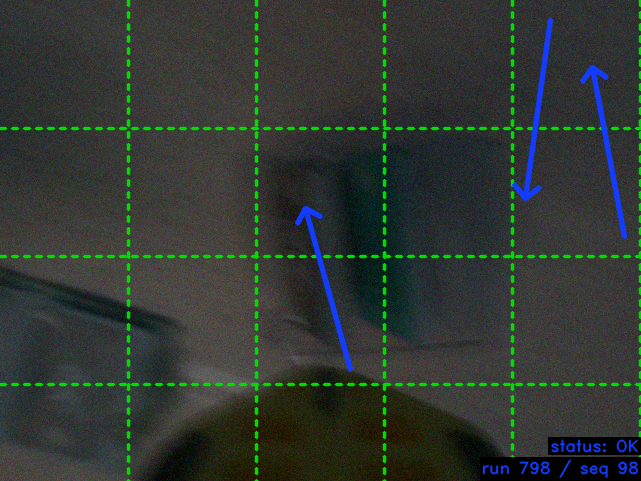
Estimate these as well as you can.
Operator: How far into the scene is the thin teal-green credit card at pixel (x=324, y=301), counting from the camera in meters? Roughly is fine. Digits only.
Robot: 0.18
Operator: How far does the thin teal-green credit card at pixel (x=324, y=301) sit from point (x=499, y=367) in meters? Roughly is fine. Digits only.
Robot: 0.15
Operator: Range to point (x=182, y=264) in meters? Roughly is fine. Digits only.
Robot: 0.23
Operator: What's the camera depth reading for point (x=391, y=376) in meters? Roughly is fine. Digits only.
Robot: 0.25
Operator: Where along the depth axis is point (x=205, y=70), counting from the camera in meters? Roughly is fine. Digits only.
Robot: 0.22
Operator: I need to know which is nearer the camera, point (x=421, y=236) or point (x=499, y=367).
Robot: point (x=421, y=236)
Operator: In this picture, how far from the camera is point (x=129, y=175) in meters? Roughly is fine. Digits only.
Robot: 0.23
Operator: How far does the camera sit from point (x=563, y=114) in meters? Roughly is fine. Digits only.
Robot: 0.24
